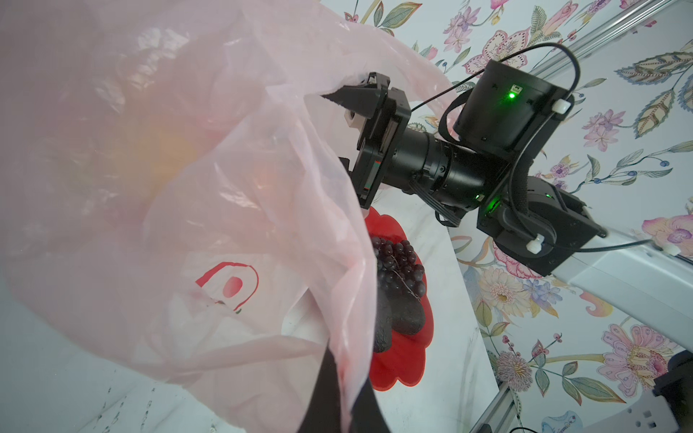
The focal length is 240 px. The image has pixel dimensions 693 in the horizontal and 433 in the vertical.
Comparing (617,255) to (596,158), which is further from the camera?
(596,158)

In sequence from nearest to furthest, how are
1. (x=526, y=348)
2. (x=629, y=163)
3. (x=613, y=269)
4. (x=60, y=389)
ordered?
(x=60, y=389)
(x=613, y=269)
(x=629, y=163)
(x=526, y=348)

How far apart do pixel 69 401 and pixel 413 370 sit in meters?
0.355

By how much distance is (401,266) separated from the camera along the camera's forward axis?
412 mm

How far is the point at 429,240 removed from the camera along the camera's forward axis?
25.30 inches

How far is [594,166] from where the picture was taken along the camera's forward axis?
2.000 feet

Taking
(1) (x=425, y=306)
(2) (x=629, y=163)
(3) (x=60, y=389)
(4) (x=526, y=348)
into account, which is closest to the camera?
(3) (x=60, y=389)

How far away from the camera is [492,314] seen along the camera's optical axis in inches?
28.41

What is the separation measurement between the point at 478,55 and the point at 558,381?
0.806 meters

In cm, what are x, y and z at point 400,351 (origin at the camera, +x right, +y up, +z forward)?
(8.6, -20.1, 36.9)

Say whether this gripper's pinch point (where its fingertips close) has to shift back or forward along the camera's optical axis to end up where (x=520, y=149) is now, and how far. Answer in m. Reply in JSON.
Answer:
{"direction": "forward", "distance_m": 0.094}

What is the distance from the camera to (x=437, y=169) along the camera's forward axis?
21.3cm

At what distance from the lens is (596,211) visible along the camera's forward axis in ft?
1.960

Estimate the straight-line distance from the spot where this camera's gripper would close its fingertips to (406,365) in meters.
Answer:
0.315

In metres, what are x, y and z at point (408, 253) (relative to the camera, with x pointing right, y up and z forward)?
(0.115, -0.070, 0.431)

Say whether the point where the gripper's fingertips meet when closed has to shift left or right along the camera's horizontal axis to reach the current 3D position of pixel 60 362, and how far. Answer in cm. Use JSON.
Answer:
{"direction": "left", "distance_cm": 20.1}

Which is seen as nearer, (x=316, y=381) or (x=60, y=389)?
(x=316, y=381)

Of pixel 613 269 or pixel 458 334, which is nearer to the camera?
pixel 613 269

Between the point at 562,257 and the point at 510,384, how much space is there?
2.274 feet

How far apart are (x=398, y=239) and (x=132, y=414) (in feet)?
1.274

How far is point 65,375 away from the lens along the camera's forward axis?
0.171 meters

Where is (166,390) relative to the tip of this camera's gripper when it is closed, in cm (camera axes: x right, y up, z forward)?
(-14.9, -9.1, 10.8)

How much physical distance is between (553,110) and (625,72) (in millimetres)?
730

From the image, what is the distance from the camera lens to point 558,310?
622 millimetres

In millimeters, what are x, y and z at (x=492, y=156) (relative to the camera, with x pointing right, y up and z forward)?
(126, 44, 204)

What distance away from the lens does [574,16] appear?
581 millimetres

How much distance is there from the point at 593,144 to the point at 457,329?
1.845 ft
